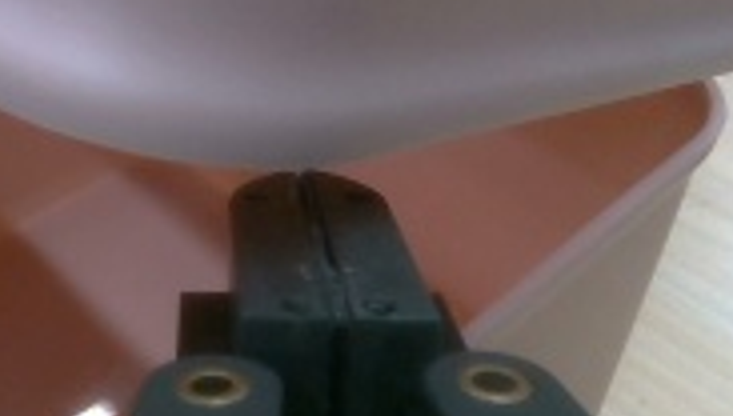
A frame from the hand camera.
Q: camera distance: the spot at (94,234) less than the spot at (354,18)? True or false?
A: false
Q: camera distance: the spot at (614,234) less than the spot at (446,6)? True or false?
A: false
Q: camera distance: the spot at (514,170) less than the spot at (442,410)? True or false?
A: false
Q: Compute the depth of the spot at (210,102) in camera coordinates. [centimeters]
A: 6.9 centimeters
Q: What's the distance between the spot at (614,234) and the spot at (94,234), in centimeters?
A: 22.5 centimeters
